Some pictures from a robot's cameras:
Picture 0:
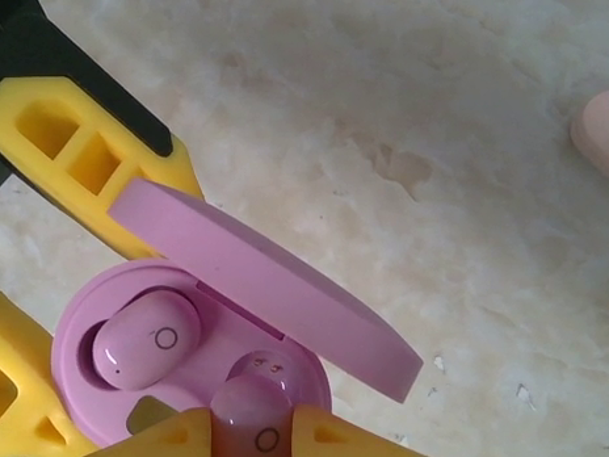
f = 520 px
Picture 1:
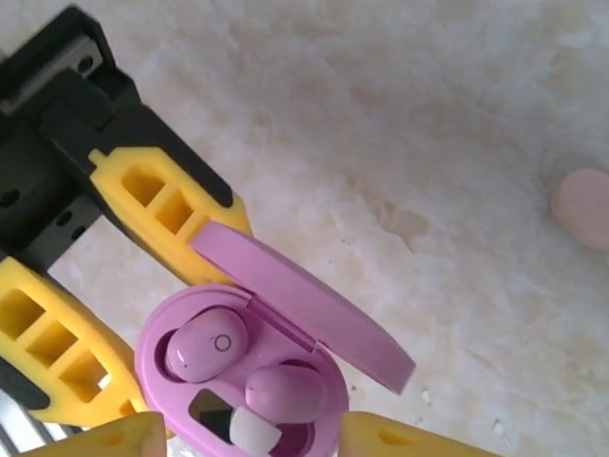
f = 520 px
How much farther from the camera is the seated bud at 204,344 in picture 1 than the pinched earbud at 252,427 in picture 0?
4.4 centimeters.

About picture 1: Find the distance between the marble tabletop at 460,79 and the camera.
42.0 centimeters.

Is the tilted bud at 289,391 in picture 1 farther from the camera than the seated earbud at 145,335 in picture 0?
Yes.

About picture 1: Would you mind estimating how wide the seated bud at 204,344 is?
1.5 centimeters.

